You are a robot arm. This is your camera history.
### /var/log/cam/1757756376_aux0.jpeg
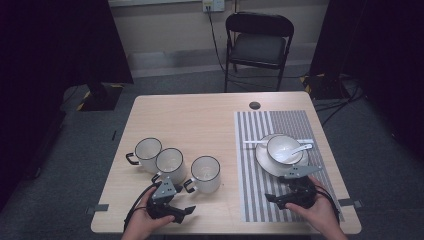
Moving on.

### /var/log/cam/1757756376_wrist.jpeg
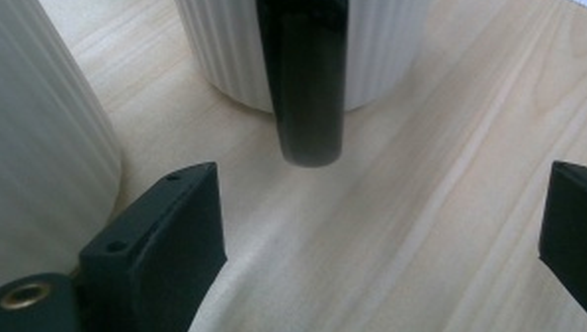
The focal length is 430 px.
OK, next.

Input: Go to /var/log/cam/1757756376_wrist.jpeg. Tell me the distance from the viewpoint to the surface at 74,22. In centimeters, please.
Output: 17.8 cm.
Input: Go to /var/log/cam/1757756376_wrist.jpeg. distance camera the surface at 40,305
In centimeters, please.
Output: 6.0 cm.
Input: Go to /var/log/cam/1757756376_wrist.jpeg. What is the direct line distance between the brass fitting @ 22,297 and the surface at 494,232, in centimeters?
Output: 11.9 cm.
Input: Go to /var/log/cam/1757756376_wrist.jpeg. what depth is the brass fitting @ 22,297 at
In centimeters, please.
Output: 6.4 cm.
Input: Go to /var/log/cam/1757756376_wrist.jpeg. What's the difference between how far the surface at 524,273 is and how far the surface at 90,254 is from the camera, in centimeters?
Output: 5.7 cm.
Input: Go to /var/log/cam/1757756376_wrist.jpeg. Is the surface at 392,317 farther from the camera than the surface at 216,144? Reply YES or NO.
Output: NO.
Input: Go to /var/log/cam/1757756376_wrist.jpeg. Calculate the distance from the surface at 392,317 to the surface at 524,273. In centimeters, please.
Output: 4.3 cm.
